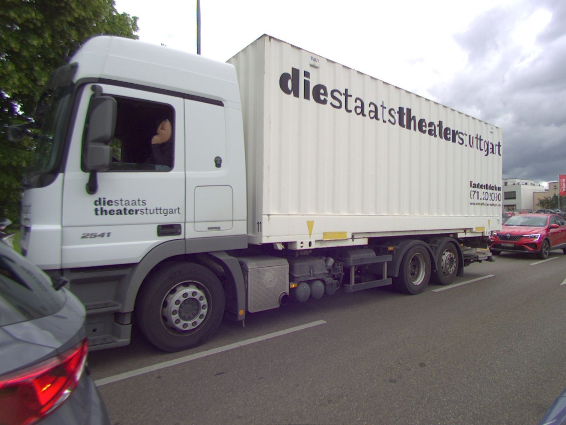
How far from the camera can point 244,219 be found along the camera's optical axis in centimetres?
435

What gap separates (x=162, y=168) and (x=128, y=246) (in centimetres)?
86

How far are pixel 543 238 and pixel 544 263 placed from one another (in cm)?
161

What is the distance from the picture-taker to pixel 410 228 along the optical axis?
250 inches

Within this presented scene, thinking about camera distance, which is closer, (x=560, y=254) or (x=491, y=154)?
(x=491, y=154)

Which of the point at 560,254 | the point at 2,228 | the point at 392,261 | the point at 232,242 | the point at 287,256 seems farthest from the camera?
the point at 560,254

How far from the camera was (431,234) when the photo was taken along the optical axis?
8.33 meters

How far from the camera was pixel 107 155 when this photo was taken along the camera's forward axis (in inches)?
123

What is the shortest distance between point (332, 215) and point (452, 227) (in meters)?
3.68

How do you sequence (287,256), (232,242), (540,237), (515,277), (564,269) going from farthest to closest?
(540,237), (564,269), (515,277), (287,256), (232,242)

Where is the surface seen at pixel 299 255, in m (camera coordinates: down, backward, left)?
(0.63, -5.35, -0.24)

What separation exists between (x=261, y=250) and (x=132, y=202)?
7.52ft

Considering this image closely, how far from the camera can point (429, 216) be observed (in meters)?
6.73

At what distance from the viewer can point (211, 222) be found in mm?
4075

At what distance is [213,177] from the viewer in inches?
161

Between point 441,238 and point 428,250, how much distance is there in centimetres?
78

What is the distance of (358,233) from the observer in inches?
221

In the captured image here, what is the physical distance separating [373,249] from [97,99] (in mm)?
4614

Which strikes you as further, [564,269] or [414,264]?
[564,269]

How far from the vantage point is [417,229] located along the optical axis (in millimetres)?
6586

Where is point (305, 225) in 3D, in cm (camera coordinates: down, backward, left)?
(18, -486, -31)

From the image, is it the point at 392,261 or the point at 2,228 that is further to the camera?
the point at 392,261

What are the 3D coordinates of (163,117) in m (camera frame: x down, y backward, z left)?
(-1.00, -3.90, 1.31)
